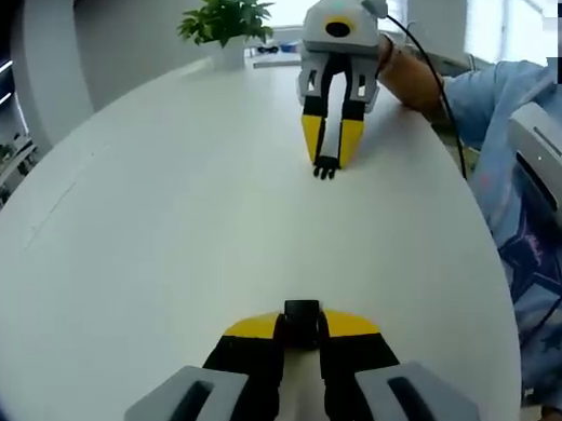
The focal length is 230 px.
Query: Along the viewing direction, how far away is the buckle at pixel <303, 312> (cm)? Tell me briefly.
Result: About 10.9 cm from the camera.
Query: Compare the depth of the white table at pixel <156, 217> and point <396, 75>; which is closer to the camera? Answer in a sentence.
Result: The nearer one is the white table at pixel <156, 217>.
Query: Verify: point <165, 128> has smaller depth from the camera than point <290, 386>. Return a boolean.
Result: False
